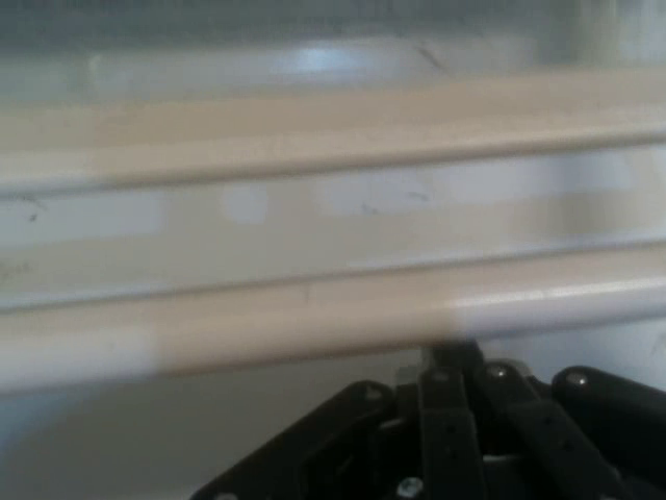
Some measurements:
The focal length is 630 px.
### Let me know the depth of the spot at pixel column 629, row 344. Give it in cm. Reply in plain English.
28.4 centimeters, roughly.

